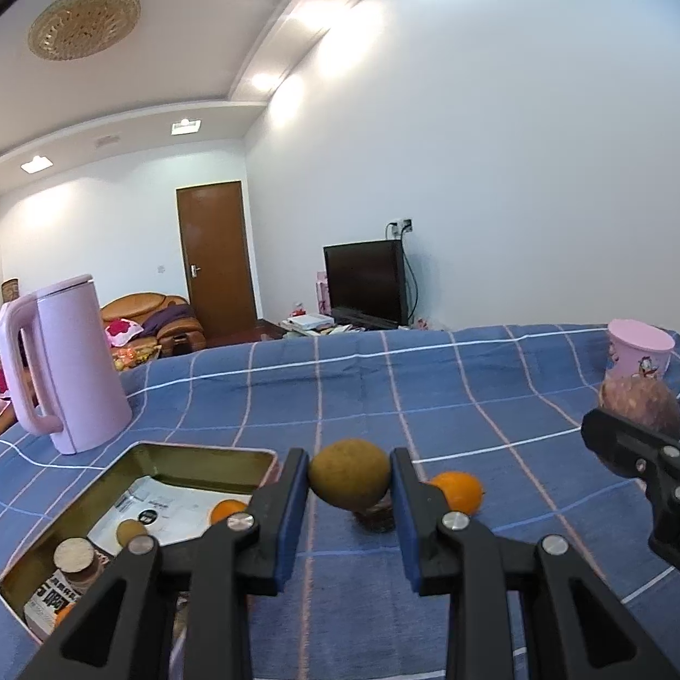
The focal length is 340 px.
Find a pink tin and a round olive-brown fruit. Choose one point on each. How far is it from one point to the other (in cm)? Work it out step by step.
Pink tin: pixel (629, 356), depth ≈ 29.5 cm
Round olive-brown fruit: pixel (350, 474), depth ≈ 10.5 cm
Difference across the image ≈ 34.1 cm
Depth difference = 29.5 - 10.5 = 19.0 cm
Straight-line distance = sqrt(difference across the image^2 + depth difference^2) = sqrt(34.1^2 + 19.0^2) = 39.0 cm
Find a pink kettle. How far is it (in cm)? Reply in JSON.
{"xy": [76, 381], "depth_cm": 31.0}
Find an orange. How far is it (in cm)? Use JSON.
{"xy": [462, 490], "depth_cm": 20.3}
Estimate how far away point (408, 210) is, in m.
1.586
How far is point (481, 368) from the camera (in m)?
0.397
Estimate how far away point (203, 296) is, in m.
3.924
